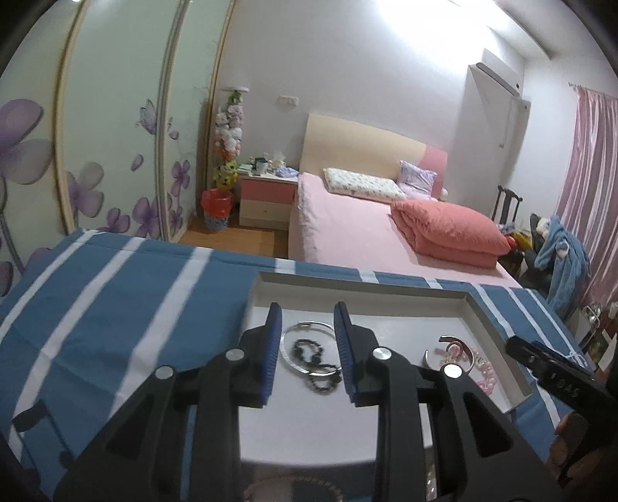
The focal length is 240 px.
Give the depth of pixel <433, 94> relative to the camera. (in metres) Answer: Its depth is about 1.705 metres.
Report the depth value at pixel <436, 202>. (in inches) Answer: Roughly 51.1 inches from the viewpoint.
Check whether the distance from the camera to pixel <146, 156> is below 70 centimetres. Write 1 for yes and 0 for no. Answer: 0
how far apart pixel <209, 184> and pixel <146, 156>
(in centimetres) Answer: Close to 99.5 centimetres.
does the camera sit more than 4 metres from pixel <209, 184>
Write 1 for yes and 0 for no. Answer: 0
